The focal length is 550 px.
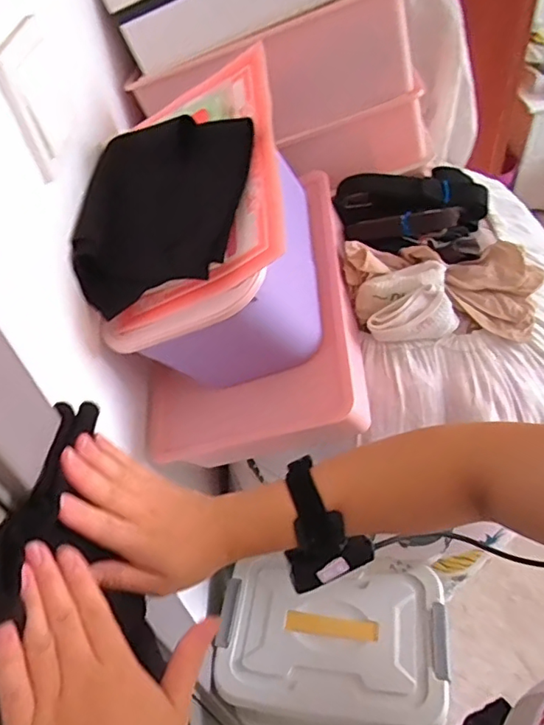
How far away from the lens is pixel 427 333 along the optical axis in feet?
1.859

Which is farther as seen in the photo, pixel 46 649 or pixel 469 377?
pixel 469 377

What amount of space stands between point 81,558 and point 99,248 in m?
0.234

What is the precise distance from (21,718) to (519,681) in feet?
4.199

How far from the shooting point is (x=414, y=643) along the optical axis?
750mm

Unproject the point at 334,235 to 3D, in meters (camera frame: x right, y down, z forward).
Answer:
(0.068, -0.138, 0.593)

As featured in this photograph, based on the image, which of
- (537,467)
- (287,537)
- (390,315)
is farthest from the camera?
(390,315)

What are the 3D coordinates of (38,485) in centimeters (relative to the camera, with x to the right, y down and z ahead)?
(-13.6, 7.2, 32.0)

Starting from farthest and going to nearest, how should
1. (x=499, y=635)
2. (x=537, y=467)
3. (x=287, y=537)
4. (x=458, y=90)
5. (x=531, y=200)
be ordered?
(x=531, y=200) > (x=499, y=635) > (x=458, y=90) > (x=287, y=537) > (x=537, y=467)

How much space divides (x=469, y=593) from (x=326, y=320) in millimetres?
1062

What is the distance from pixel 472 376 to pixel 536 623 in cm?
97.3

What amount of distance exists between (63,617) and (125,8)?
0.556 m

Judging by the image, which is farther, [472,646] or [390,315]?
[472,646]

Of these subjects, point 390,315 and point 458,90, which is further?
point 458,90

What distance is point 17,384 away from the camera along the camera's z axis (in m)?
0.308

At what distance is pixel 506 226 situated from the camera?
0.690m

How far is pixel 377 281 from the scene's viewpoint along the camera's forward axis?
1.836 ft

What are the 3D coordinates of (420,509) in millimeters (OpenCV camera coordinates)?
(103, 102, 381)

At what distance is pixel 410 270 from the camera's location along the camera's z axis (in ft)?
1.880

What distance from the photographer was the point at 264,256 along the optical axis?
40.6 cm

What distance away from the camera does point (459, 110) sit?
79.5cm

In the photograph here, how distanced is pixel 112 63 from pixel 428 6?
1.426ft

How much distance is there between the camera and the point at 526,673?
1223mm
